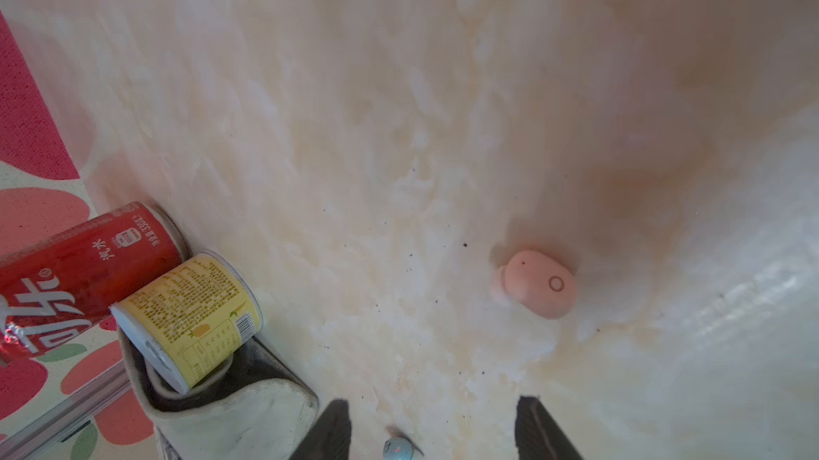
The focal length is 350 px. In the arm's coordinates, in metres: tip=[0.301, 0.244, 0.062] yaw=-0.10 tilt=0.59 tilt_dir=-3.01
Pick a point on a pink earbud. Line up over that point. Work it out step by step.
Pink earbud: pixel (533, 282)
Spot straight below the gripper: (506, 302)
Gap right in the image ≈ 0.009 m
Gap up in the image ≈ 0.019 m
Image right, in the arm's axes = (cos(yaw), sin(yaw)) = (cos(-0.10), sin(-0.10)) = (0.995, -0.100)
Image up, in the arm's axes = (-sin(yaw), cos(yaw)) = (0.100, 0.995)
Move = gap right × image right + gap up × image up = 0.009 × (0.995, -0.100) + 0.019 × (0.100, 0.995) = (0.011, 0.018) m
Goal = tip + move = (0.301, 0.244) + (0.011, 0.018) = (0.312, 0.262) m
Length of the move = √(0.011² + 0.018²) = 0.021 m
Already lined up (within 0.02 m)? 0.021 ≥ 0.02, so no
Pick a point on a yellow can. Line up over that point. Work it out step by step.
Yellow can: pixel (190, 317)
Spot straight below the gripper: (506, 302)
Gap right in the image ≈ -0.192 m
Gap up in the image ≈ -0.086 m
Image right, in the arm's axes = (cos(yaw), sin(yaw)) = (cos(-0.10), sin(-0.10)) = (0.995, -0.100)
Image up, in the arm's axes = (-sin(yaw), cos(yaw)) = (0.100, 0.995)
Move = gap right × image right + gap up × image up = -0.192 × (0.995, -0.100) + (-0.086) × (0.100, 0.995) = (-0.200, -0.066) m
Goal = tip + move = (0.301, 0.244) + (-0.200, -0.066) = (0.101, 0.178) m
Length of the move = √((-0.200)² + (-0.066)²) = 0.211 m
Already lined up (within 0.02 m)? 0.211 ≥ 0.02, so no
